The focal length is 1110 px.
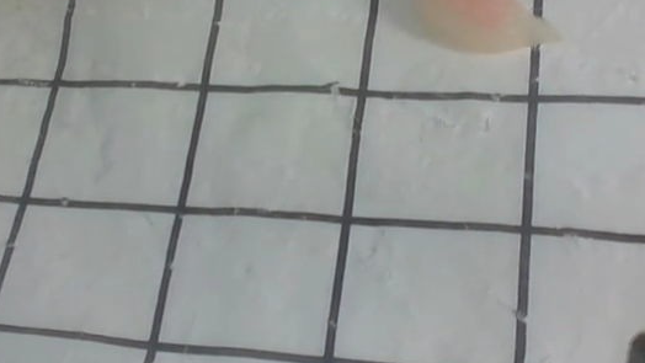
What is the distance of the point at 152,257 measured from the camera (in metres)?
0.31

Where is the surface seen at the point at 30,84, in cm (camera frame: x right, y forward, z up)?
(-9.0, 34.0, 3.0)

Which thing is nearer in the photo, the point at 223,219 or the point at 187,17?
the point at 223,219

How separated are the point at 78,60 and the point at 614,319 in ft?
0.57

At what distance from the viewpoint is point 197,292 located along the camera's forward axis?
30.0cm

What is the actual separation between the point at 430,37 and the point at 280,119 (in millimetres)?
50

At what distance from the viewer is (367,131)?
1.027 ft

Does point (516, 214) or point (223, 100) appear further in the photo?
point (223, 100)

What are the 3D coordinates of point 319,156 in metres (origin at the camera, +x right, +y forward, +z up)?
(-0.001, 0.312, 0.007)

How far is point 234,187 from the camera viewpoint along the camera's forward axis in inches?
12.30

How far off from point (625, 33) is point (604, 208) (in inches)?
2.11

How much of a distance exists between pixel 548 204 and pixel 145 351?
11.3cm

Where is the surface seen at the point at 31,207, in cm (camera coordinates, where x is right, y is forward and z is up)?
(-8.4, 32.1, -0.7)

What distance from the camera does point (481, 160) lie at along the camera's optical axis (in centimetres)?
30.3

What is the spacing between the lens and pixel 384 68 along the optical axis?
0.32 metres

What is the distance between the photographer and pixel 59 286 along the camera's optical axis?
308mm

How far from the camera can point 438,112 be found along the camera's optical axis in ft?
1.02

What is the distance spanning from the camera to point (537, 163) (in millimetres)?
300

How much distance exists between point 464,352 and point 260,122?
89 mm

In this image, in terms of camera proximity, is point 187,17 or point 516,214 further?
point 187,17

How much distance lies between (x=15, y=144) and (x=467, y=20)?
0.14 metres
